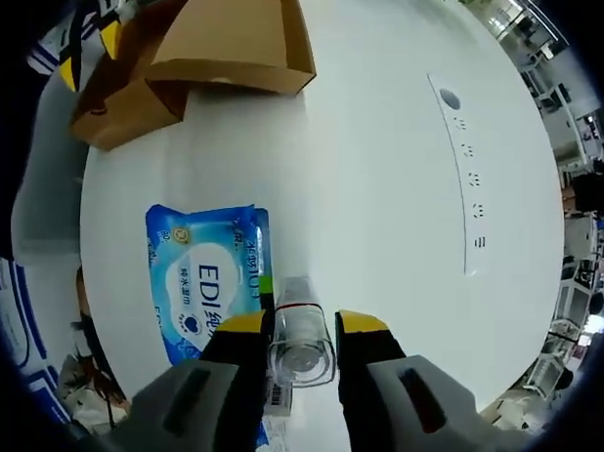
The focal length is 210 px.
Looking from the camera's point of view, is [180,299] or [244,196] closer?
[180,299]

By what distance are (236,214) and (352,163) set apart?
4.86 inches

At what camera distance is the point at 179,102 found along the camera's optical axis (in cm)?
17.9

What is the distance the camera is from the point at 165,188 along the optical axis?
0.191 m

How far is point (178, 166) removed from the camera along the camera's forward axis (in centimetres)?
19.2

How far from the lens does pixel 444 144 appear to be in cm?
20.2

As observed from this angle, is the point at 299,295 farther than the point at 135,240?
No

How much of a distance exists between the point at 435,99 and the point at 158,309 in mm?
427

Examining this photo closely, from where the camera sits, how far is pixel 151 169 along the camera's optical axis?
19.1 cm

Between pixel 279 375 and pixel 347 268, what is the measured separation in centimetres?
13.7

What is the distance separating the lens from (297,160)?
0.643ft

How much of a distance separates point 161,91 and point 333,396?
0.392m

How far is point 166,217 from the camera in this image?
0.490 ft

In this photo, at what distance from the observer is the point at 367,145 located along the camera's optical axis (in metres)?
0.199

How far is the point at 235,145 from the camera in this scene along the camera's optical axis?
19.5 centimetres

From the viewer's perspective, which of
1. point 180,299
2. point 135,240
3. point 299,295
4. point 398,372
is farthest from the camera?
point 135,240

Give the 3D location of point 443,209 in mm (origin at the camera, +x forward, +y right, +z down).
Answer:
(198, 164, -18)

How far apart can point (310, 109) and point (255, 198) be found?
0.114 metres

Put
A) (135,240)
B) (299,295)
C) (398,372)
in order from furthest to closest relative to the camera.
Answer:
(135,240)
(299,295)
(398,372)

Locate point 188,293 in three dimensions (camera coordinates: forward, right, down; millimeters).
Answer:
(152, -98, 59)

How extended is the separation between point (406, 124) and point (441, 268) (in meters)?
0.175

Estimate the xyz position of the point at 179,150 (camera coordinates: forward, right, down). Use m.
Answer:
(0.193, -0.140, -0.085)

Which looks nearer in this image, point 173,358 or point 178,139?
point 173,358
